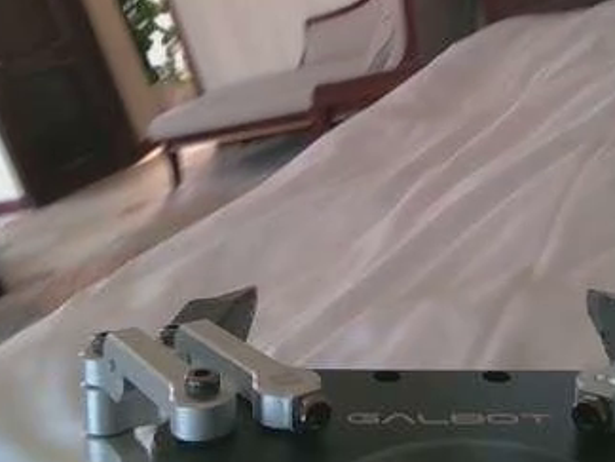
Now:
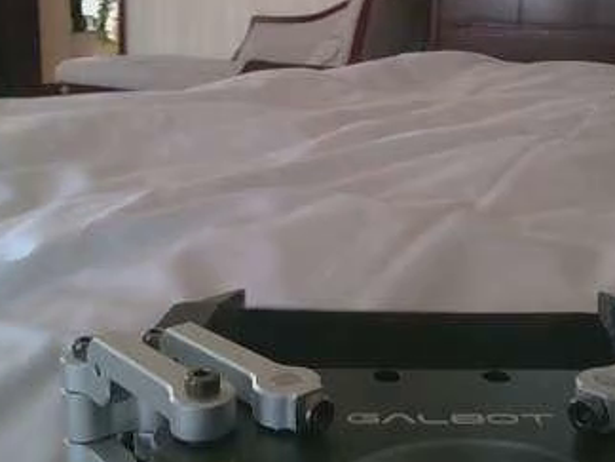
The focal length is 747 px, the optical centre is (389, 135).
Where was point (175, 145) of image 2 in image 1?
[282, 257]
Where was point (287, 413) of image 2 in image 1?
moved
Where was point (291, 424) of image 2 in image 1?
moved
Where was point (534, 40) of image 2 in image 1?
out of view
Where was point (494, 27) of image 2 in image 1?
out of view
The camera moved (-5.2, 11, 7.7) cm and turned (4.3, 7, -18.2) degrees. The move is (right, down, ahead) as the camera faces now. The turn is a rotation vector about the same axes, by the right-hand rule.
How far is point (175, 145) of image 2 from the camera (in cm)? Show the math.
Same point in image 1: (282, 257)
Lens distortion: small
Without the rotation = (282, 257) rotated by (-4.3, -7, 18.2) degrees = (142, 263)
Shift in y = 263 - 145 = 118 px
Pixels from centre = 263 - 135 = 128 px
Depth = (focal length * move down - pixels from centre * move ahead) / shift = (747 * 11 - 128 * 7.7) / 118 = (8217 - 985.6) / 118 = 7231.4 / 118 = 61.3 cm
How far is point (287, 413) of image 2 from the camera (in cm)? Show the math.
Same point in image 1: it moved, so can't triangulate
Depth by eye ~ 12.2 cm
